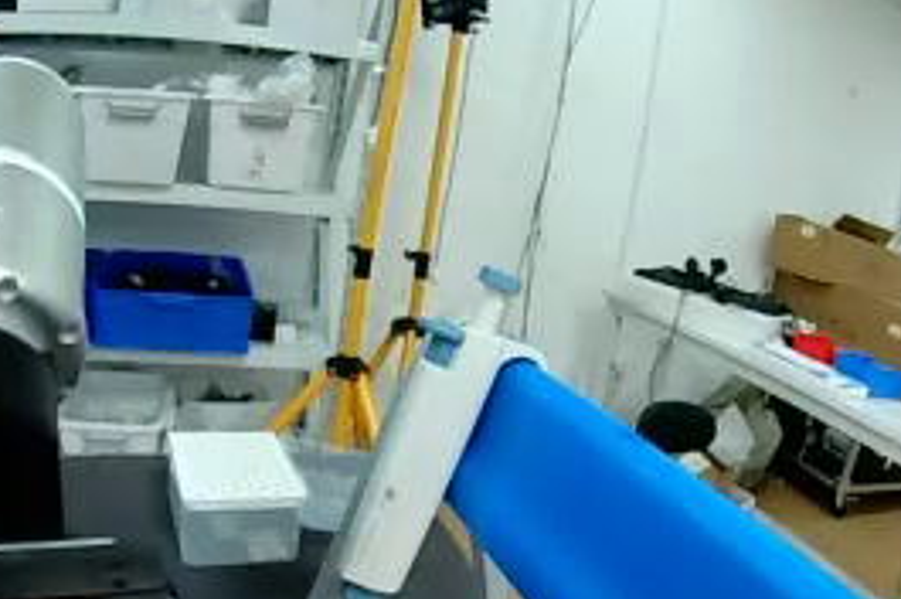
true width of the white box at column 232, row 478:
4 inches
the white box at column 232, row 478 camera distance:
23 inches
